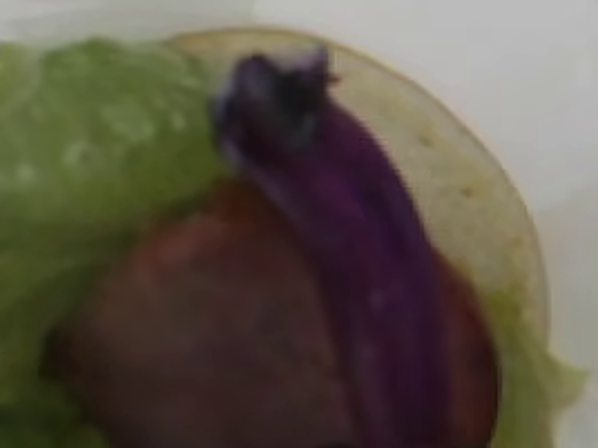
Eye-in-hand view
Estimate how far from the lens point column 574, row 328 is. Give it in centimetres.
About 18.4 cm
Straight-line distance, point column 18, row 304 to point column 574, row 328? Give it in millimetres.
About 95 mm
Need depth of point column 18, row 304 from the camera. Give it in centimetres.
About 13.6 cm
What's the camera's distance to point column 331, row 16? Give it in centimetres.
About 16.8 cm
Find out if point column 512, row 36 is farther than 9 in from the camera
No
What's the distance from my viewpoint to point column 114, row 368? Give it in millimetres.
About 147 mm
